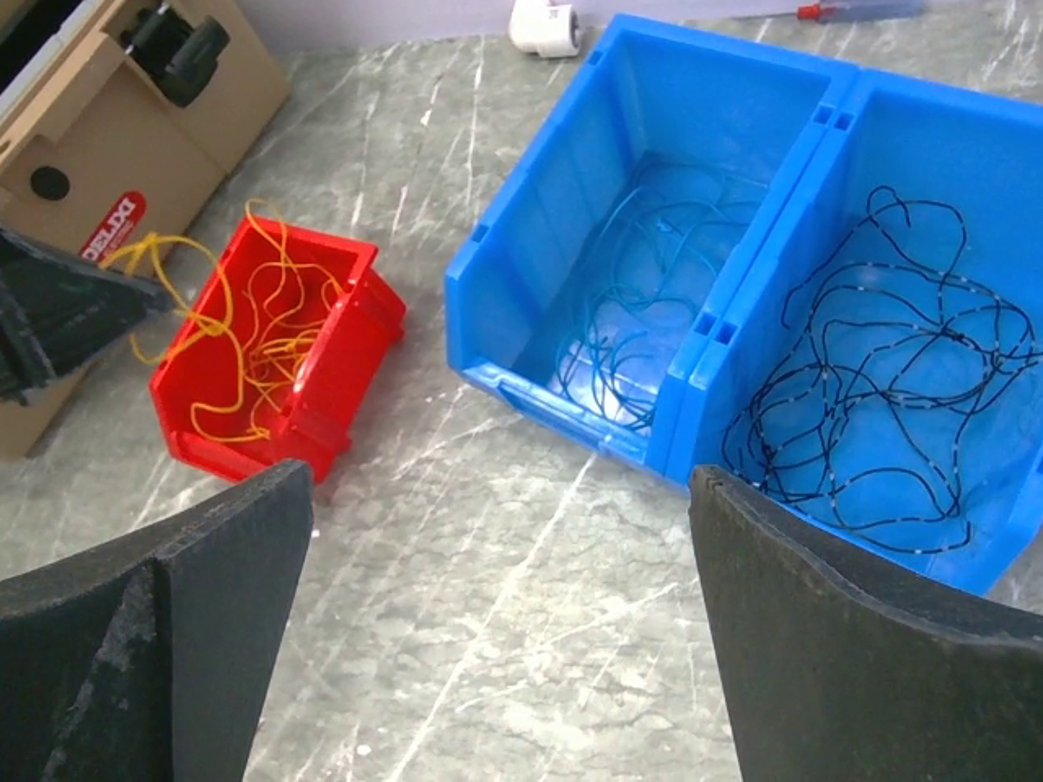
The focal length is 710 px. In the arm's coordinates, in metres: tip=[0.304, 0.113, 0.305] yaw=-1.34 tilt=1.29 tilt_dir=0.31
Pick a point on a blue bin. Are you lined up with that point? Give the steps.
Blue bin: at (527, 246)
Spot straight below the gripper: (664, 615)
Error right in the image: about -0.059 m
Error up in the image: about 0.216 m
Image right, in the arm's axes = (cos(yaw), sin(yaw)) = (cos(-1.34), sin(-1.34)) = (0.229, -0.973)
Image up, in the arm's axes = (-sin(yaw), cos(yaw)) = (0.973, 0.229)
Move = error right * image right + error up * image up = -0.059 * (0.229, -0.973) + 0.216 * (0.973, 0.229) = (0.197, 0.107) m
Target = tip + move = (0.304, 0.113) + (0.197, 0.107) = (0.501, 0.220) m
Length of the move = sqrt(0.197^2 + 0.107^2) = 0.224 m
Lined up (within 0.02 m)? 0.224 >= 0.02, so no
